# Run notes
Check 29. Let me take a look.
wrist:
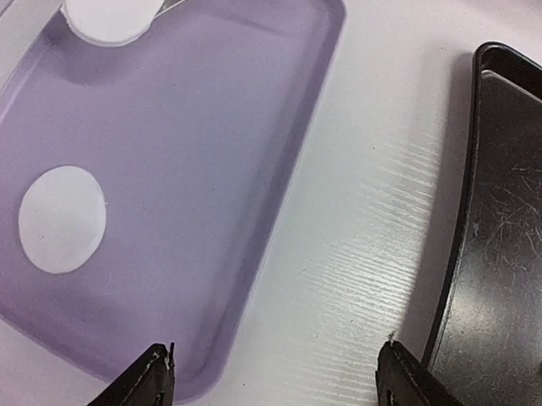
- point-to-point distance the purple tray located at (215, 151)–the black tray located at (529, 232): 23.4 cm
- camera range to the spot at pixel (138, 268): 18.4 cm
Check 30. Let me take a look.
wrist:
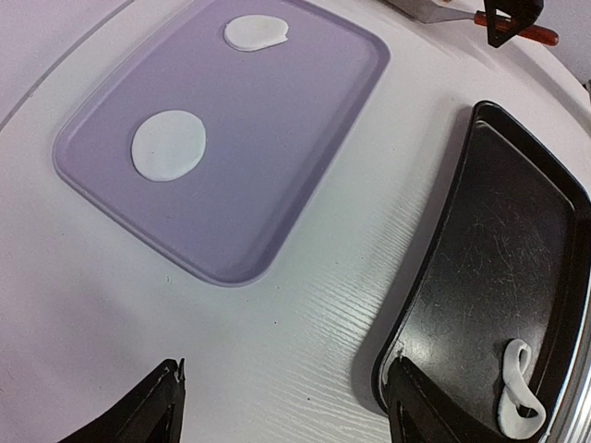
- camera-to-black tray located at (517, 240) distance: 27.5 cm
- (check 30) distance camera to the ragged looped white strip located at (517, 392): 21.6 cm
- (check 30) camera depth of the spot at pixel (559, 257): 28.0 cm
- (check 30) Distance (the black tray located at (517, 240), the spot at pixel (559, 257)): 8.7 cm
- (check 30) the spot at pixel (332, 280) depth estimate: 23.8 cm
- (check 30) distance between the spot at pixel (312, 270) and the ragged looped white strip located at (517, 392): 24.6 cm
